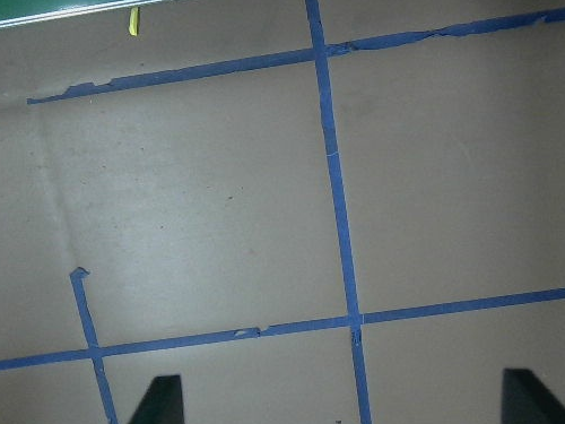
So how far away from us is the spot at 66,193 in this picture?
It's about 18.6 in away.
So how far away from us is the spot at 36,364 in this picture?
It's about 20.4 in away.
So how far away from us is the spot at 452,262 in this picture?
It's about 18.5 in away.
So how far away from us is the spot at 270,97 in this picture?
It's about 17.3 in away.
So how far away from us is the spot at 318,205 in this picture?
It's about 18.2 in away.
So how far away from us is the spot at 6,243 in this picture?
It's about 19.2 in away.
